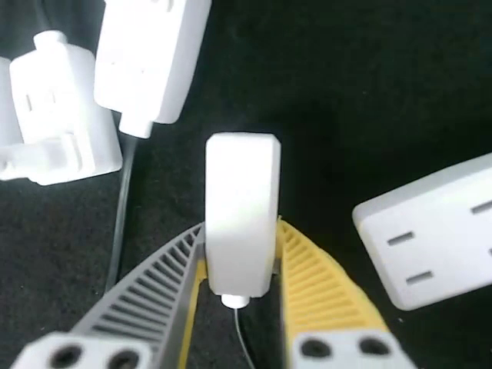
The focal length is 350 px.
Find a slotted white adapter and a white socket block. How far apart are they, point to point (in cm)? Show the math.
Slotted white adapter: pixel (58, 115), depth: about 12.4 cm
White socket block: pixel (430, 231), depth: about 9.0 cm
Offset across the image: about 11.8 cm
Depth offset = 12.4 - 9.0 = 3.4 cm
Total distance = sqrt(offset across the image^2 + depth offset^2) = sqrt(11.8^2 + 3.4^2) = 12.3 cm
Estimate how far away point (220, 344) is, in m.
0.131
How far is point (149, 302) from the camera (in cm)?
8.9
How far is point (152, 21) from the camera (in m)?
0.110
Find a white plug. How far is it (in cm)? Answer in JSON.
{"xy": [242, 193], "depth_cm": 10.3}
